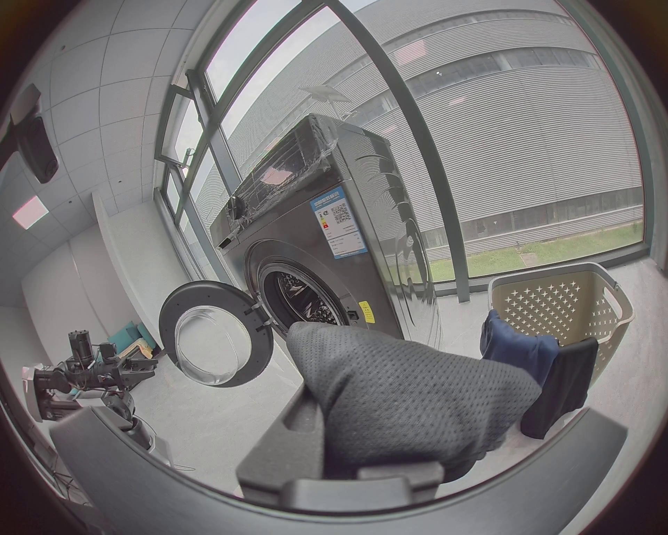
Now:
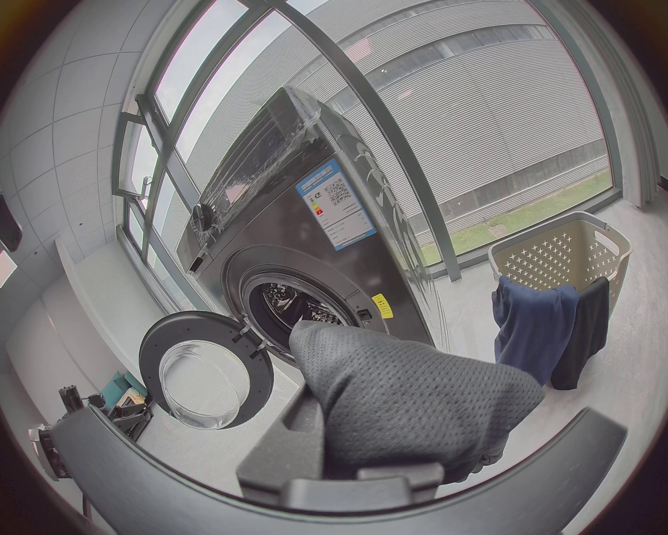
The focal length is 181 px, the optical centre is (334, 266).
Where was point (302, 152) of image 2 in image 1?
[316, 177]
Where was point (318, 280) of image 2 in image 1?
[320, 278]
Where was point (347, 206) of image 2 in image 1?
[347, 226]
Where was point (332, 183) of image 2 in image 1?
[337, 206]
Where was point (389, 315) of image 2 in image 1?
[372, 320]
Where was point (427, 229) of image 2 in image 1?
[446, 244]
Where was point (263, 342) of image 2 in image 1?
[270, 319]
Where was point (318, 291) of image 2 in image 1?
[319, 288]
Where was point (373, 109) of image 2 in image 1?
[410, 121]
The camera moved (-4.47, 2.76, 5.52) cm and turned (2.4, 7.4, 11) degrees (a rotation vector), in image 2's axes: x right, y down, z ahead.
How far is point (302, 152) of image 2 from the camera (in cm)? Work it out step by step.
Match in image 1: (316, 177)
Lens distortion: too large to triangulate
Depth by eye ≈ 20.6 cm
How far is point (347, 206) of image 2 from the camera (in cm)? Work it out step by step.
Match in image 1: (347, 226)
Lens distortion: small
Without the rotation = (347, 226) rotated by (-2.4, -7.4, -11) degrees = (317, 234)
Shift in x = 317 − 347 = -30 px
Pixels from centre = 317 − 334 = -17 px
Depth = (focal length × move right − pixels from centre × move ahead) ÷ shift = (181 × (-4.47) − (-17) × 5.52) ÷ (-30) = (-809.07 − (-93.84)) ÷ (-30) = -715.23 ÷ (-30) = 23.8 cm
